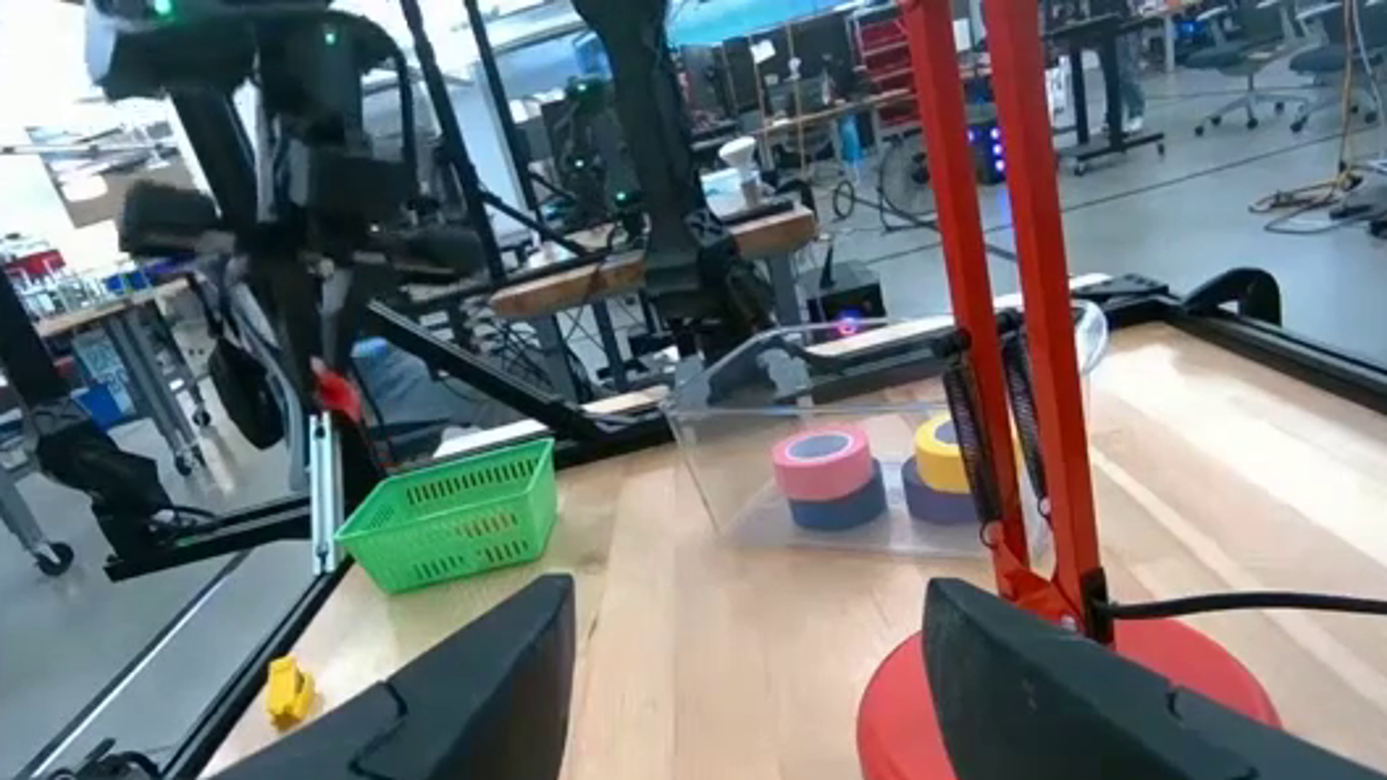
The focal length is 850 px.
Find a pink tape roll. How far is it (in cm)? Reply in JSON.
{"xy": [823, 458], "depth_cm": 47.7}
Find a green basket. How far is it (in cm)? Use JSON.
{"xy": [455, 521], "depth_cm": 59.7}
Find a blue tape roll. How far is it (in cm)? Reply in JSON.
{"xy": [841, 513], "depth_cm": 49.7}
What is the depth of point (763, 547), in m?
0.54
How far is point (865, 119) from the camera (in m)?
4.23
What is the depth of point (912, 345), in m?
0.77
